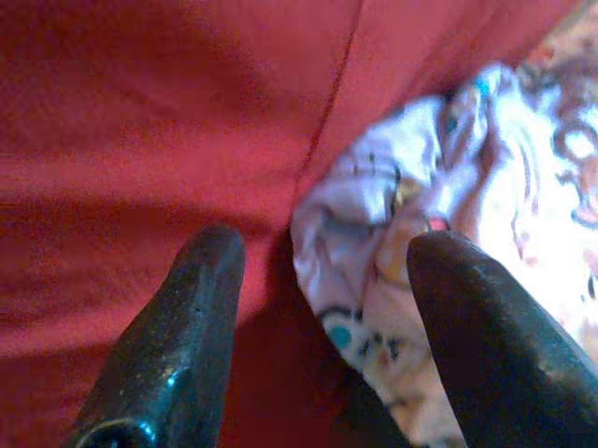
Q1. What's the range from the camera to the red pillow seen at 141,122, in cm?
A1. Approximately 13.6 cm.

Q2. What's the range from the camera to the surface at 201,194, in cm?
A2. Approximately 19.4 cm.

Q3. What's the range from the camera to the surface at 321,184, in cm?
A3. Approximately 38.1 cm.

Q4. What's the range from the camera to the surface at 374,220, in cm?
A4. Approximately 36.9 cm.

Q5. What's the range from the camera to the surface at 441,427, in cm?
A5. Approximately 34.3 cm.

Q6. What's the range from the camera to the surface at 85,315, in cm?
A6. Approximately 19.8 cm.

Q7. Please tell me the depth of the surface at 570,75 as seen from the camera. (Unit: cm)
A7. Approximately 61.5 cm.

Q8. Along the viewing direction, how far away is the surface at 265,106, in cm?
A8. Approximately 18.6 cm.

